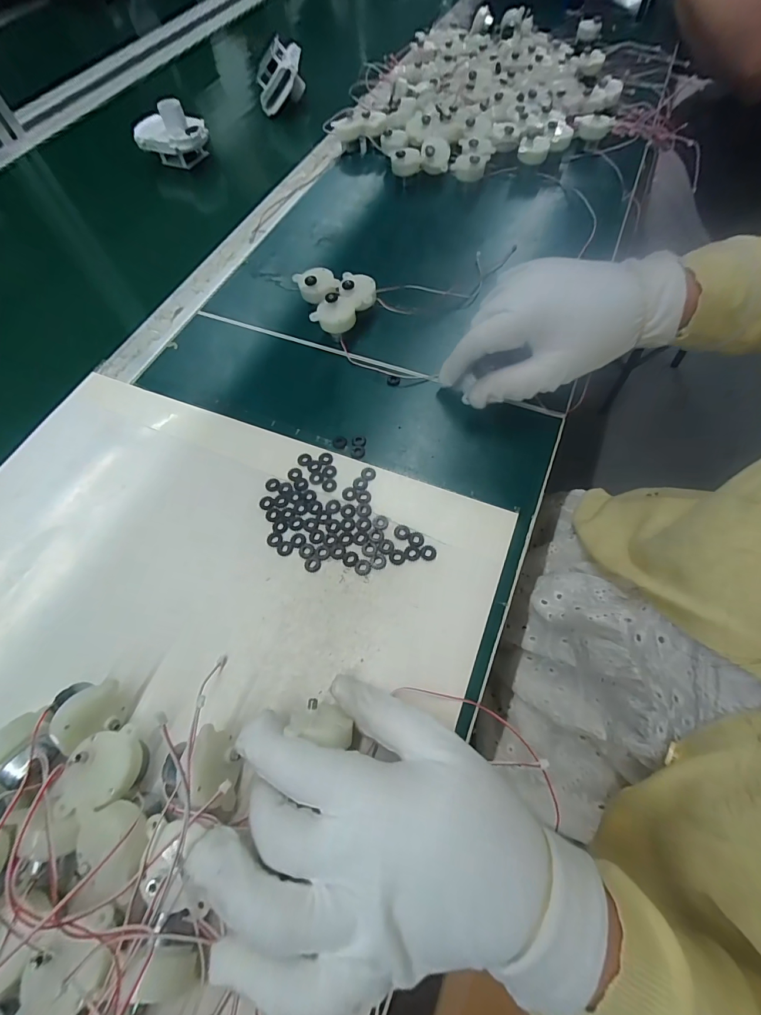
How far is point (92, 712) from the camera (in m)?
0.20
